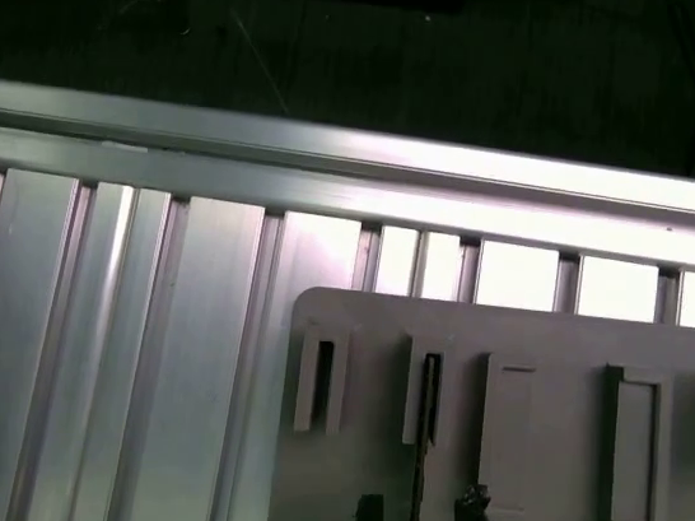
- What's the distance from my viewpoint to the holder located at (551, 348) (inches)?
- It's roughly 7.4 inches from the lens.
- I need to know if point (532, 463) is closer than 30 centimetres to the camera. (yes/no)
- Yes.
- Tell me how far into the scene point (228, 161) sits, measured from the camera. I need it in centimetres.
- Looks like 20.7 centimetres.
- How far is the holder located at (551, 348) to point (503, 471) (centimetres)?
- They're about 4.9 centimetres apart.
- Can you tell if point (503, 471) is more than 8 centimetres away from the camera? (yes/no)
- Yes.
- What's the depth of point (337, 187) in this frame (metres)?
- Somewhere near 0.205 metres.
